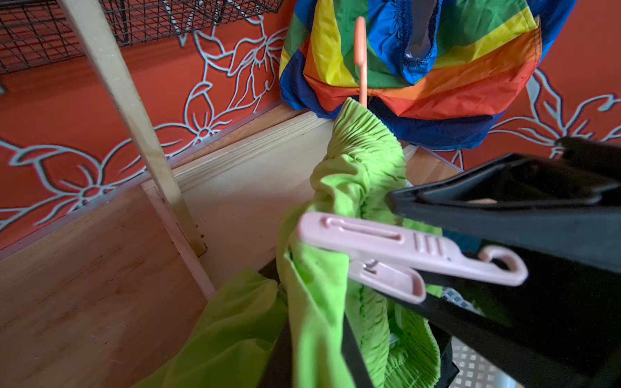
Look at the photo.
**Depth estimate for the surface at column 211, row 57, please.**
Approx. 45.9 cm.

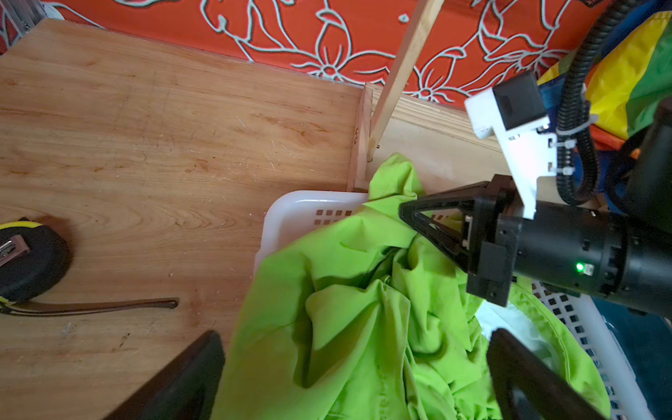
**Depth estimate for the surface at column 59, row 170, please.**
Approx. 33.8 cm.

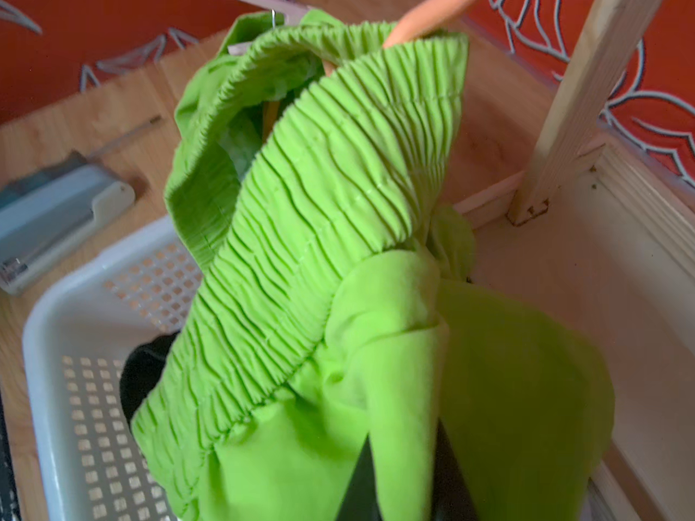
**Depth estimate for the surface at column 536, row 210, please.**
Approx. 38.1 cm.

